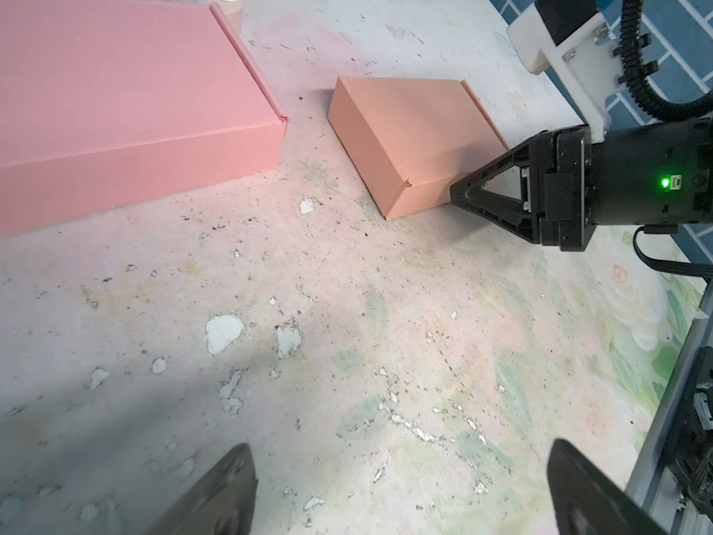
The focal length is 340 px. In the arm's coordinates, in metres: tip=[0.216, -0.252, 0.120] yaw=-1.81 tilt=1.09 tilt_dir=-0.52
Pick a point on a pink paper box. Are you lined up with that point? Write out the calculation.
Pink paper box: pixel (78, 123)
Where the gripper would land if lowered straight down: (296, 472)
Gap right in the image ≈ -0.134 m
Gap up in the image ≈ 0.133 m
Image right, in the arm's axes = (cos(yaw), sin(yaw)) = (cos(-1.81), sin(-1.81)) = (-0.237, -0.972)
Image up, in the arm's axes = (-sin(yaw), cos(yaw)) = (0.972, -0.237)
Move = gap right × image right + gap up × image up = -0.134 × (-0.237, -0.972) + 0.133 × (0.972, -0.237) = (0.161, 0.099) m
Goal = tip + move = (0.216, -0.252) + (0.161, 0.099) = (0.377, -0.153) m
Distance to move = √(0.161² + 0.099²) = 0.189 m
Lined up (within 0.02 m)? 0.189 ≥ 0.02, so no
